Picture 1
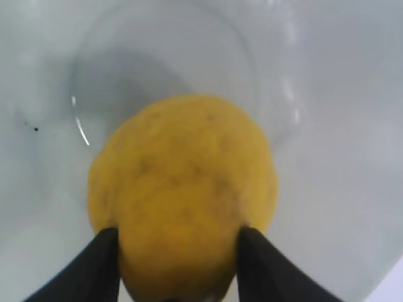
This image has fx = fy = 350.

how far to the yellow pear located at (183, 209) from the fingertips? Distance from the claw tips to the yellow pear located at (183, 209) is estimated at 2.7 cm.
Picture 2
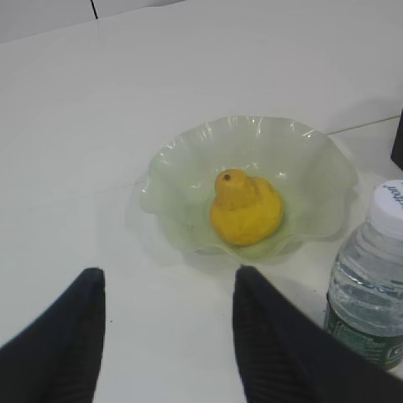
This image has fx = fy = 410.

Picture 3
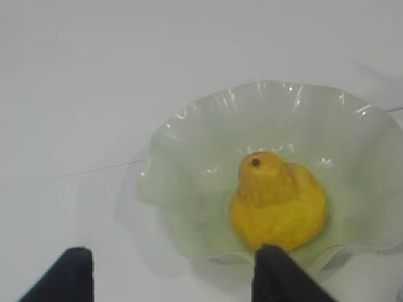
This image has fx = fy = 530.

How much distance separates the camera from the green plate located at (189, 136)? The z-distance from the camera to the green plate located at (189, 136) is 48.0 cm.
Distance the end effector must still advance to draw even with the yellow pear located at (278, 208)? The approach-axis offset between the TCP and the yellow pear located at (278, 208) is 23.8 cm.
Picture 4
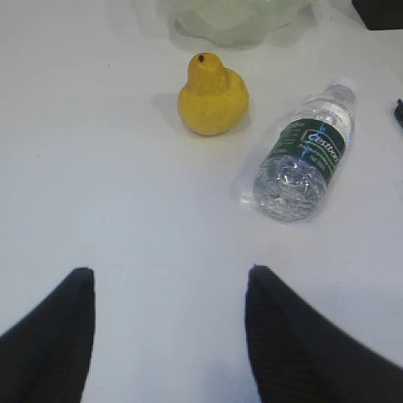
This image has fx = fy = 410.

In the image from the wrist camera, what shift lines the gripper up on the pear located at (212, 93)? For a straight-on approach to the pear located at (212, 93), shift the end effector 4.5 cm to the right and 1.3 cm up.
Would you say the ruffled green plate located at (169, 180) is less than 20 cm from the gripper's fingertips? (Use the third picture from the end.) no
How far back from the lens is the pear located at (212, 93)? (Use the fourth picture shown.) By my estimate, the pear located at (212, 93) is 40.8 cm from the camera.
